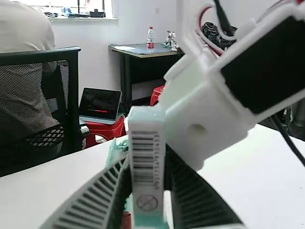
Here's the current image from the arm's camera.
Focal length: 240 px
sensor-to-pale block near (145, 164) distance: 10.8 centimetres.
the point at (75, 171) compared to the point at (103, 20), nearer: The point at (75, 171).
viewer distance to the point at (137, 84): 260.5 centimetres.
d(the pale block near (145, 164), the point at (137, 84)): 252.7 centimetres.
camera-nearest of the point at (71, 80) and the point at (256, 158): The point at (256, 158).
